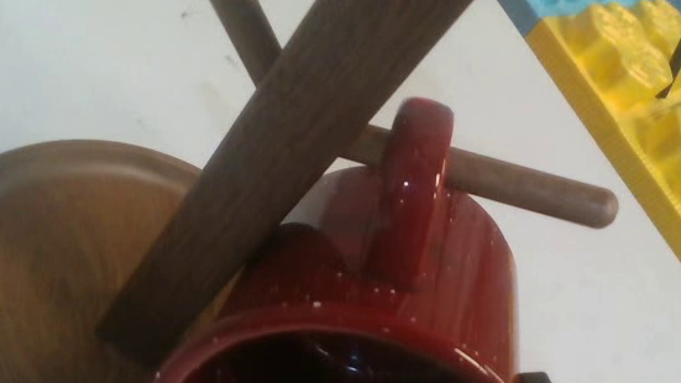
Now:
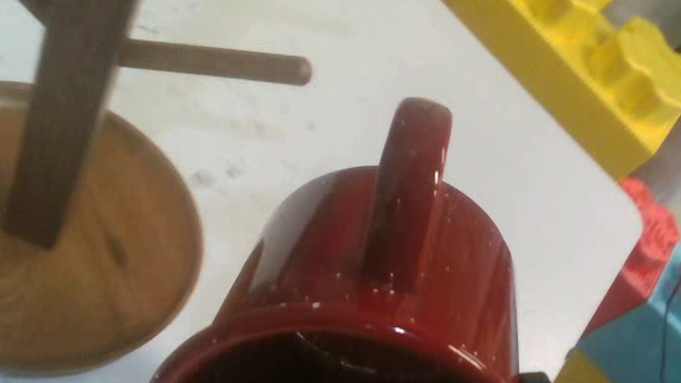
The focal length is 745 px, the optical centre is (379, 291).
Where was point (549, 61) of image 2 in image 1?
[678, 238]
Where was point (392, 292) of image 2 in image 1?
moved
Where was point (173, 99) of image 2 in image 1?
hidden
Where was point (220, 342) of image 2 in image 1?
on the gripper
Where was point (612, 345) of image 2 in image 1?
out of view
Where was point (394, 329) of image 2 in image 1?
moved
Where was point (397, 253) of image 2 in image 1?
moved
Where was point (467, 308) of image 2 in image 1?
moved
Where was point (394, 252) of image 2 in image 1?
moved
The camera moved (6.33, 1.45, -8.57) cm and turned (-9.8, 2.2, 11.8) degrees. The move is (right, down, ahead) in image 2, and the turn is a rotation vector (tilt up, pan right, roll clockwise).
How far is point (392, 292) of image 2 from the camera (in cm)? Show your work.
Match in image 1: it moved, so can't triangulate
Depth by eye ≈ 14.5 cm
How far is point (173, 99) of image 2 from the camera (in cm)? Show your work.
Match in image 1: hidden, so can't triangulate
Depth by eye ≈ 44.5 cm
